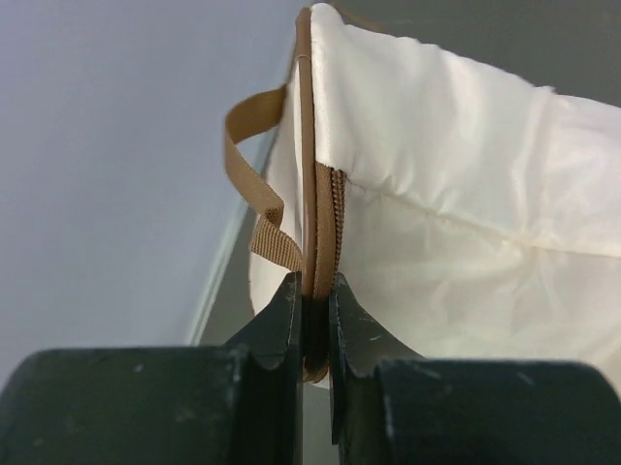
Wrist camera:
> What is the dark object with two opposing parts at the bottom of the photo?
It is a black gripper.
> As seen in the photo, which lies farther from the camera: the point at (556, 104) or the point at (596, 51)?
When the point at (556, 104) and the point at (596, 51) are compared by camera distance, the farther is the point at (596, 51).
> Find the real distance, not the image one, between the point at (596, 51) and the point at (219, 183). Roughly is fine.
The Euclidean distance from the point at (596, 51) to the point at (219, 183) measures 47 cm.
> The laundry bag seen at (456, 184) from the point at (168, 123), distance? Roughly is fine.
The Euclidean distance from the laundry bag seen at (456, 184) to the point at (168, 123) measures 34 cm.
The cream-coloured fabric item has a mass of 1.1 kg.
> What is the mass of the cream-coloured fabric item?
1.1 kg
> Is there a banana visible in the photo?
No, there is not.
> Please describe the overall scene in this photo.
A black gripper holds the edge of a cream-coloured fabric item with brown trim and a brown strap loop. A plain, pale surface fills the left side of the view, and a darker grey area lies behind the fabric.
